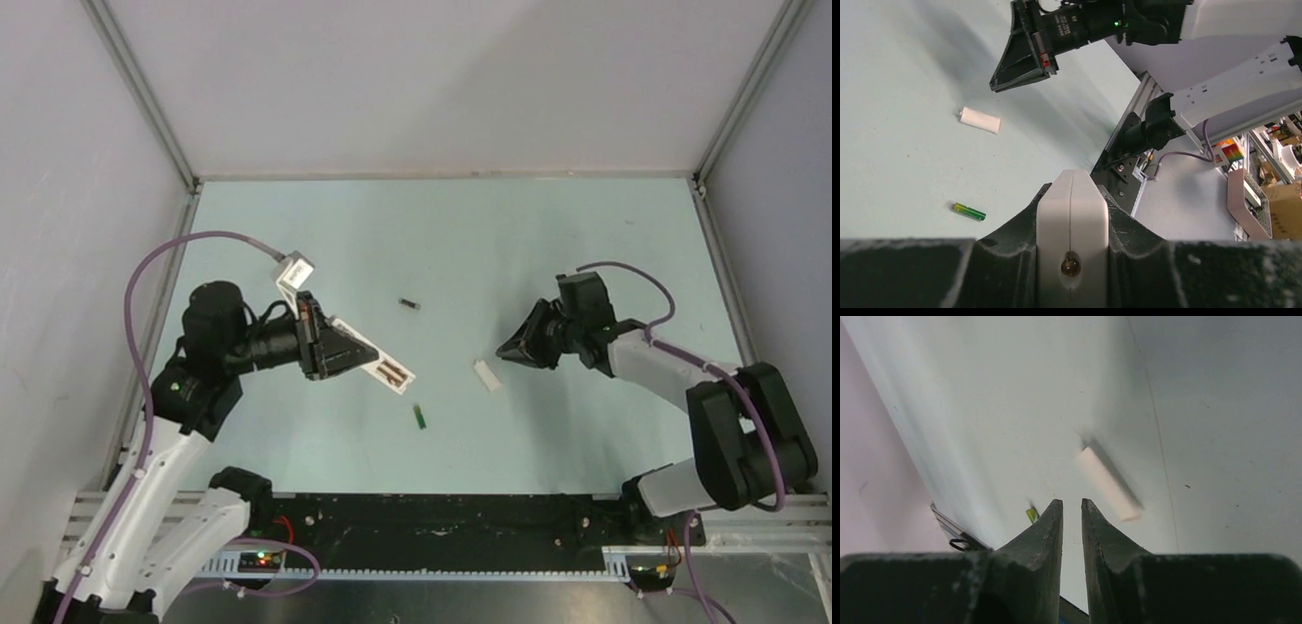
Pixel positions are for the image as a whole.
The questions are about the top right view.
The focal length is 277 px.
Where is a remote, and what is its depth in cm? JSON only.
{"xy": [1072, 199], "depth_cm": 7.2}
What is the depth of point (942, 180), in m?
0.368
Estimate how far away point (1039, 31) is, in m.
0.362
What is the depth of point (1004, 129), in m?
0.457
